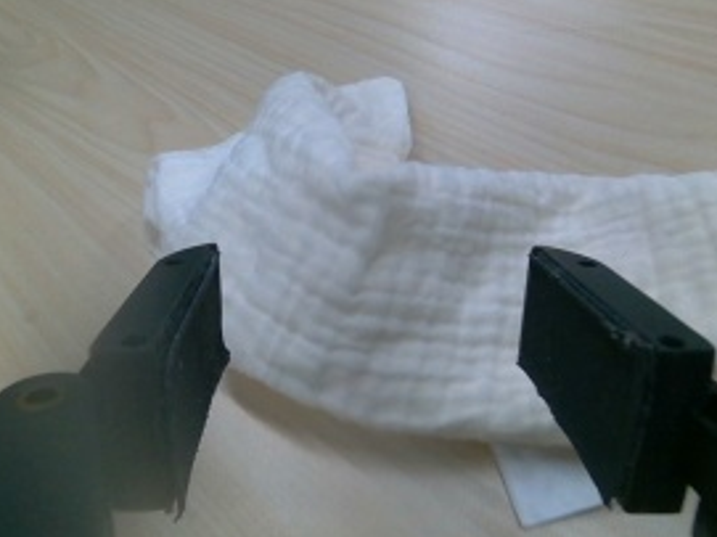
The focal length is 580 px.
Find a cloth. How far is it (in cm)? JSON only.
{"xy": [374, 244], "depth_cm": 15.5}
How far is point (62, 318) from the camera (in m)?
0.223
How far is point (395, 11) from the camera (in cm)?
30.2
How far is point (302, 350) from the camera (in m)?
0.160
